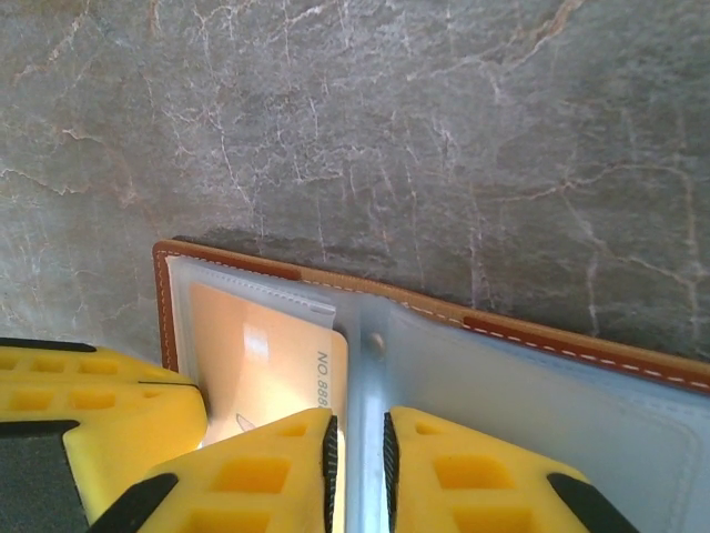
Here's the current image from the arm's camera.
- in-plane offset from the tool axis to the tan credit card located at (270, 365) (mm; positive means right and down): [-22, -3]
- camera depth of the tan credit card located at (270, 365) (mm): 107
